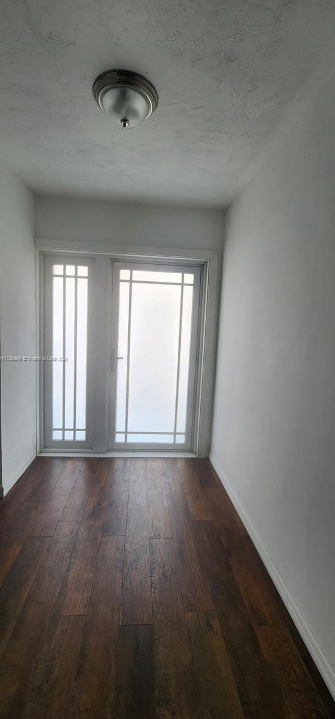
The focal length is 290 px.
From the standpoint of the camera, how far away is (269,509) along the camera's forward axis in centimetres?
178

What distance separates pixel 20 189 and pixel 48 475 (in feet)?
8.38

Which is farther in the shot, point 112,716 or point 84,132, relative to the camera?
point 84,132

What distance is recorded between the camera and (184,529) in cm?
207

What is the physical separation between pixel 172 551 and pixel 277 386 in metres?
1.24

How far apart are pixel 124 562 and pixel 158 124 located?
260cm

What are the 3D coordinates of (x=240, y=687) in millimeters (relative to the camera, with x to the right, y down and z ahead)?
(297, 1326, 1182)

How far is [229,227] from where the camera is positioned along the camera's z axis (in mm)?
2806

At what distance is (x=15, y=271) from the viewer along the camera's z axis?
2441mm

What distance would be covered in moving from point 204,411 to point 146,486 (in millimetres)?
986

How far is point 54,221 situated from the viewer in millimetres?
2836

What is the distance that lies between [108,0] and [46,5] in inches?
9.6

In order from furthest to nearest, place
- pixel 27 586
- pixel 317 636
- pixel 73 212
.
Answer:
pixel 73 212, pixel 27 586, pixel 317 636

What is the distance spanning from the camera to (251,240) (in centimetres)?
224

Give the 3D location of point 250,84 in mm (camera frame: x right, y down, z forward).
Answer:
(400, -1316, 1390)

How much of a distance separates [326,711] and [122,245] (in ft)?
10.6

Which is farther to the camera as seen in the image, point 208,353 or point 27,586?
point 208,353

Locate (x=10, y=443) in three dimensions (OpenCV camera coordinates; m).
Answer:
(-1.33, 0.71, 2.46)

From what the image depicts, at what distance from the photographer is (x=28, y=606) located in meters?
1.46

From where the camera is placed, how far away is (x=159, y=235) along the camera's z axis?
292 centimetres

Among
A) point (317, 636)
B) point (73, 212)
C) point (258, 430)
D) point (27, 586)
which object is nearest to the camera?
point (317, 636)

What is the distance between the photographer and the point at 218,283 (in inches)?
119

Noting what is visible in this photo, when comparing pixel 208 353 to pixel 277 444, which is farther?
pixel 208 353
